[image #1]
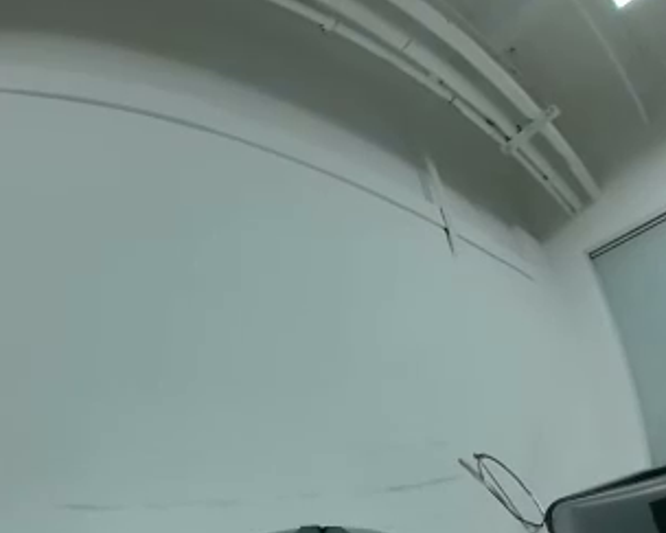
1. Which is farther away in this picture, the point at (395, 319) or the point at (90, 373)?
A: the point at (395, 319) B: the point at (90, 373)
A
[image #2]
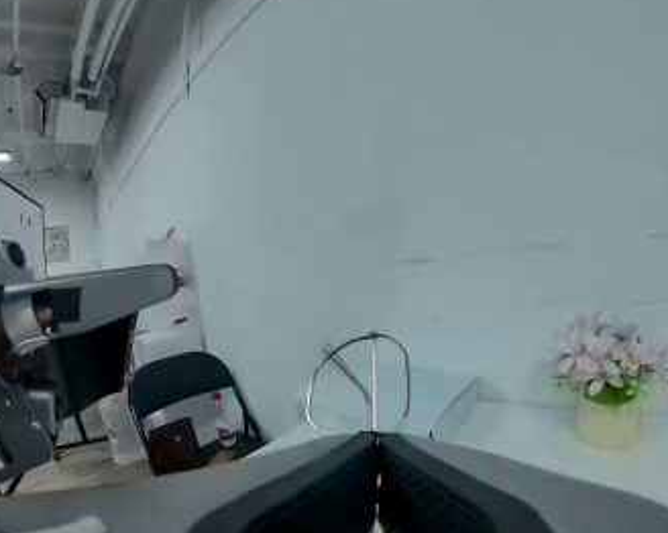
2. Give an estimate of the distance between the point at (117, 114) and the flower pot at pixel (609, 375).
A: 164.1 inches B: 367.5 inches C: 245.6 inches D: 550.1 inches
A
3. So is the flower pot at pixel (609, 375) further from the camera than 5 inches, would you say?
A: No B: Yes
B
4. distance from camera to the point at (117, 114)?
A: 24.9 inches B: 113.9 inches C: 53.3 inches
B
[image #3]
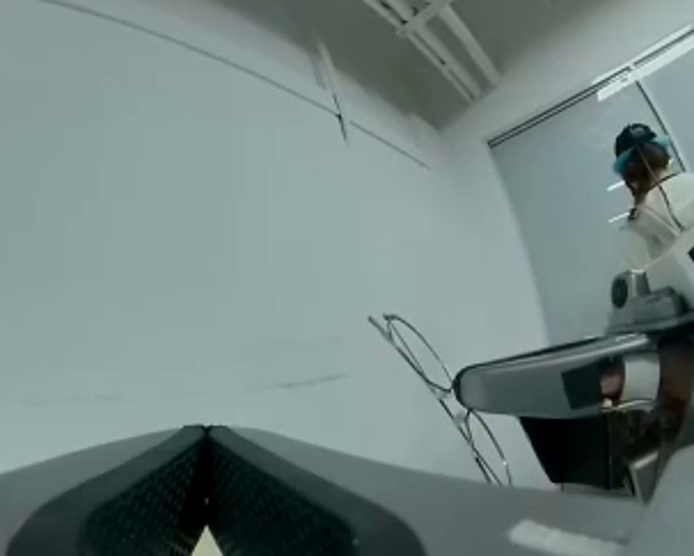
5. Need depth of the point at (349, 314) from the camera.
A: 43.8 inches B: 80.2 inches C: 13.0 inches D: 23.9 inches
A
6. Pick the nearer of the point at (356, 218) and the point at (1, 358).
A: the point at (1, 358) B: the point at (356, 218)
A
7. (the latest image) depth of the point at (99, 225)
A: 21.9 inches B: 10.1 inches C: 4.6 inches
A
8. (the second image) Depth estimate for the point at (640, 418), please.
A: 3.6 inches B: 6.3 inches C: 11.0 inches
C
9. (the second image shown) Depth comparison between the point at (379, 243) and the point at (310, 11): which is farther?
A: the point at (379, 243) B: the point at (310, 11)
B
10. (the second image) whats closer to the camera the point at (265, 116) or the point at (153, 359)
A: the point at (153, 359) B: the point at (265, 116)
B
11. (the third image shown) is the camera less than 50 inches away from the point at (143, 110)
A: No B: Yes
B
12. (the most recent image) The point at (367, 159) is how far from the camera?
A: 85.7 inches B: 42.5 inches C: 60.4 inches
C
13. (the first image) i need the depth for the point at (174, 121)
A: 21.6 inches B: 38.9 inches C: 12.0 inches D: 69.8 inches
B
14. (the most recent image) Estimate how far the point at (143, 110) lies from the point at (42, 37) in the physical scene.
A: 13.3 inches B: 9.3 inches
A
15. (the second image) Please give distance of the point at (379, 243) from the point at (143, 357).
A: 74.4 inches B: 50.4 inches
B
